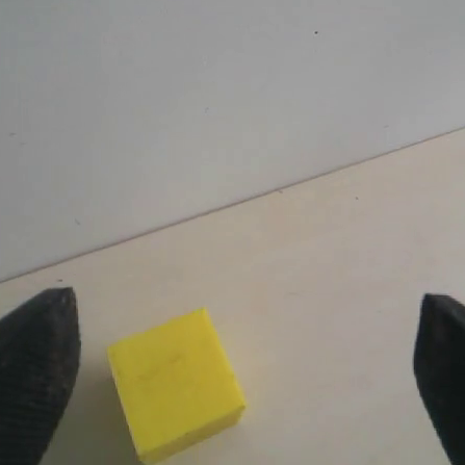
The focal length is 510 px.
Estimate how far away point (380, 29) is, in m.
0.296
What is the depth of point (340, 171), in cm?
43.9
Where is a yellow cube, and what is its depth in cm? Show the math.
Pixel: (180, 391)
Edges: (122, 407), (228, 364)
Apparent span = sqrt((228 - 122)^2 + (407 - 364)^2) = 114 px
Actual span ≈ 5.8 cm
Depth = focal length * actual span / apparent span = 510 * 5.8 / 114 = 25.9 cm
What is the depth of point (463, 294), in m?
0.387
